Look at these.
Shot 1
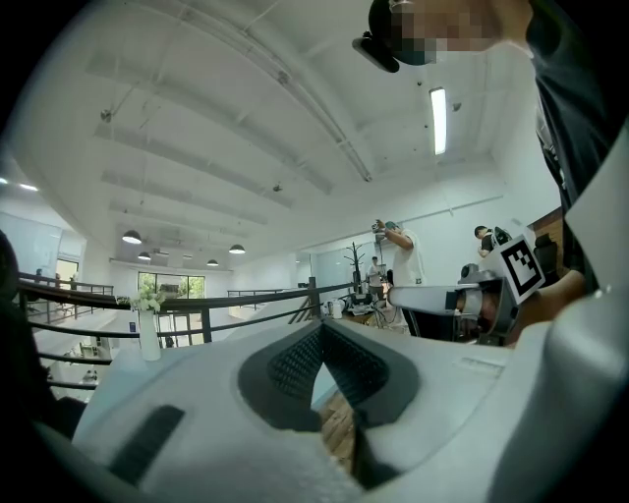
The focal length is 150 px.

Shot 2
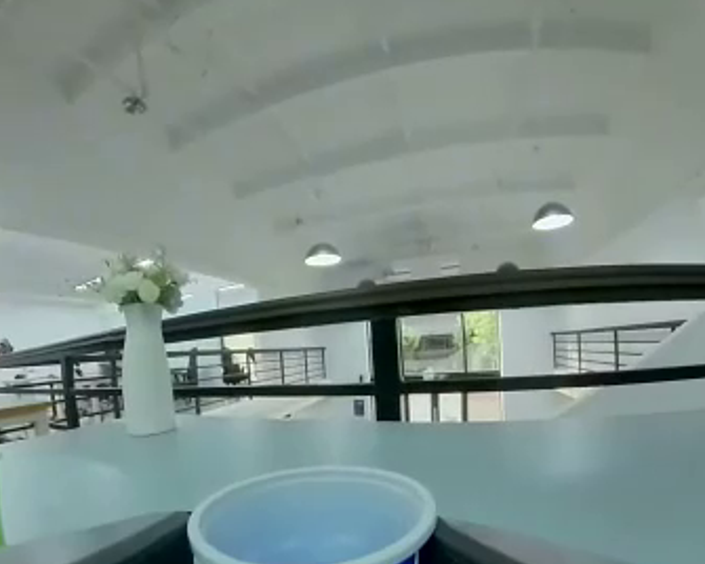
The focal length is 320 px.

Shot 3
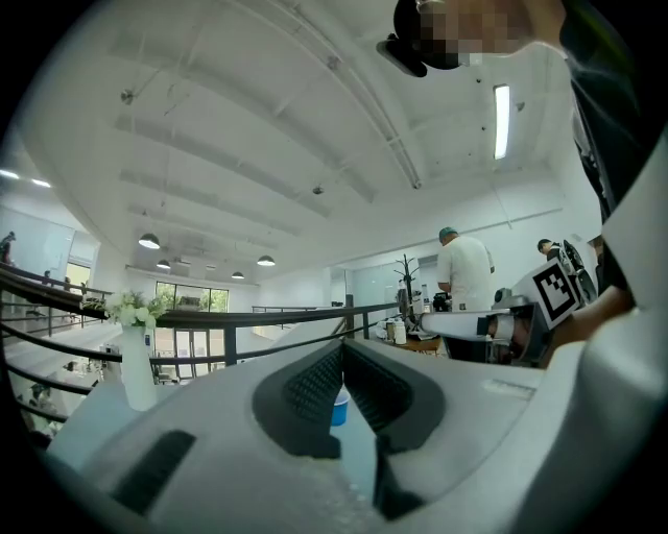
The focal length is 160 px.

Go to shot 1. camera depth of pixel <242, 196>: 4.11 metres
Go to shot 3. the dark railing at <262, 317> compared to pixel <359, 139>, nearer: the dark railing at <262, 317>
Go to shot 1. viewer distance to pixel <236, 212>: 4.70 metres
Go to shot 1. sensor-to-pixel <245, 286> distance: 6.07 metres
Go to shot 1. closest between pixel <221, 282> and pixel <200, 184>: pixel <200, 184>
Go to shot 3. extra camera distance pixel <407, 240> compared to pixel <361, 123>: 1.28 metres
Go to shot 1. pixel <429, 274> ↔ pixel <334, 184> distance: 3.30 metres
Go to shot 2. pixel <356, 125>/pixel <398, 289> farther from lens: pixel <356, 125>
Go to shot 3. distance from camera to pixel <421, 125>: 1.82 metres
